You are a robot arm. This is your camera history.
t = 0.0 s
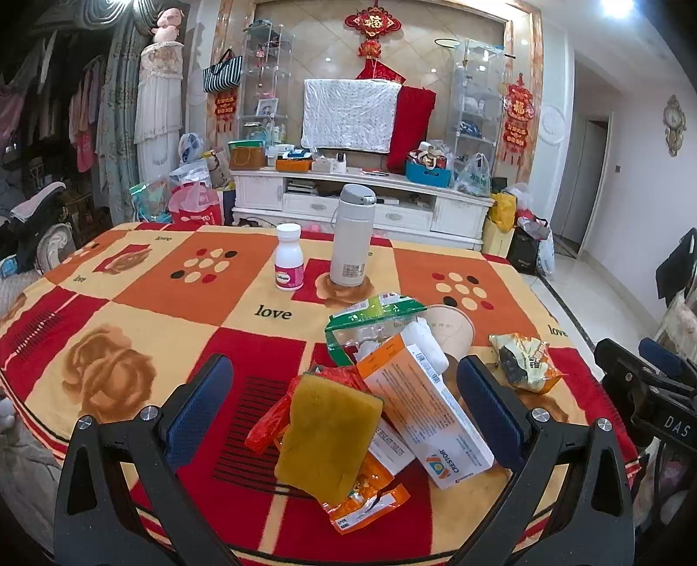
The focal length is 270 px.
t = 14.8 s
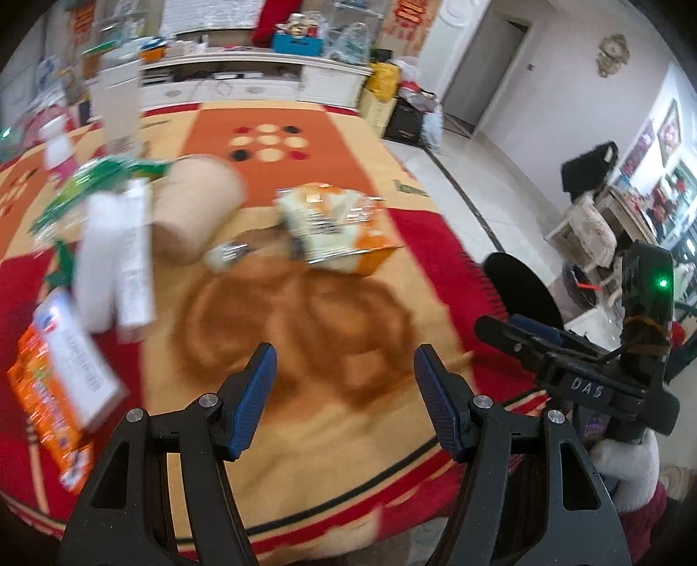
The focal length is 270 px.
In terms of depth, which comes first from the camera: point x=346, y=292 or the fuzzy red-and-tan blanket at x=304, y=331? fuzzy red-and-tan blanket at x=304, y=331
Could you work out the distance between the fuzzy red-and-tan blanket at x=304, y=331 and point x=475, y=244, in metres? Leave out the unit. 1.31
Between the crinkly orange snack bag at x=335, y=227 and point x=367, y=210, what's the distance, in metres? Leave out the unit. 0.07
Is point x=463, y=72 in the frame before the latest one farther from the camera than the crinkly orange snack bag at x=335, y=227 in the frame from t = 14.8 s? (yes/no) yes
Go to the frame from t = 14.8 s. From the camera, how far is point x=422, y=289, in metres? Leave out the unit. 0.26
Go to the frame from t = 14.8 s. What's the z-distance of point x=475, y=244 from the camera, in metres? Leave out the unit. 1.27
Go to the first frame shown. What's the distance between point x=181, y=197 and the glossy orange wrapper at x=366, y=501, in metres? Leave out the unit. 1.92
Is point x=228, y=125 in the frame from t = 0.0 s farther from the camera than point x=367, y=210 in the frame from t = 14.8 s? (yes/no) yes
